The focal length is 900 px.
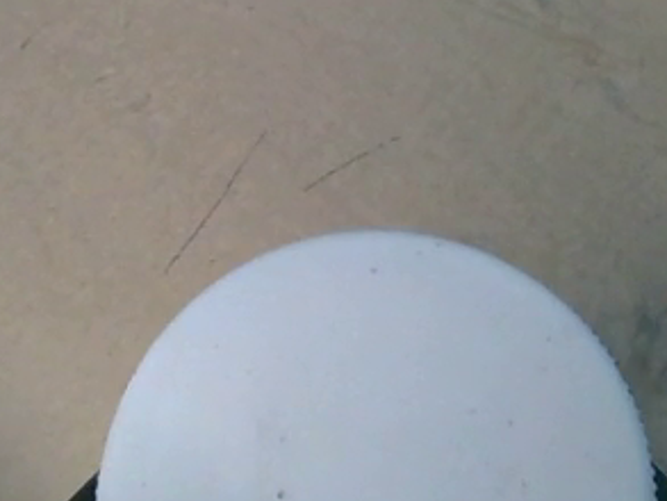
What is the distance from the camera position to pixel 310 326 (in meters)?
0.07

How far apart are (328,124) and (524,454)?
0.920ft

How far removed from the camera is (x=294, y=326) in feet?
0.22

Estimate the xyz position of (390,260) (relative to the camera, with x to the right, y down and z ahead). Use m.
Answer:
(0.004, 0.001, 0.070)

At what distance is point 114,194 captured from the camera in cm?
32.4

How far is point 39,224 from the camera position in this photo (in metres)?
0.32

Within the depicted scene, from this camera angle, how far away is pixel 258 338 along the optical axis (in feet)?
0.23

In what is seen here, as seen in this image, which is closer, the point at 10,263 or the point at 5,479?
the point at 5,479

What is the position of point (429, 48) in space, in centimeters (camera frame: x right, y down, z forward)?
(3.8, -8.0, 35.0)

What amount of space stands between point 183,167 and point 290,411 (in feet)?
0.89

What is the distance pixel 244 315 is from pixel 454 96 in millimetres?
282

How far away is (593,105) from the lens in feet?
1.10

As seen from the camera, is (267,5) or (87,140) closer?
(87,140)

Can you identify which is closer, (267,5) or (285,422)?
(285,422)

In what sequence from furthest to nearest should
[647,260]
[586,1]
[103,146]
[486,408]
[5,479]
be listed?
[586,1] > [103,146] > [647,260] > [5,479] > [486,408]

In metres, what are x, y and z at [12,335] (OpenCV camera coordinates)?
(-0.106, 0.028, 0.302)

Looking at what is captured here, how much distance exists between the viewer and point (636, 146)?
0.33 metres

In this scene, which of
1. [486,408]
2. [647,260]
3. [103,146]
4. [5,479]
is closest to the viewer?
[486,408]

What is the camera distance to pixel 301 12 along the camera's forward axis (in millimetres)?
360

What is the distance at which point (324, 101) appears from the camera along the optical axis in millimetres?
340

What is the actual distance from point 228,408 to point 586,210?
0.27 meters

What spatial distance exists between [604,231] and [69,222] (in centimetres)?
18.9
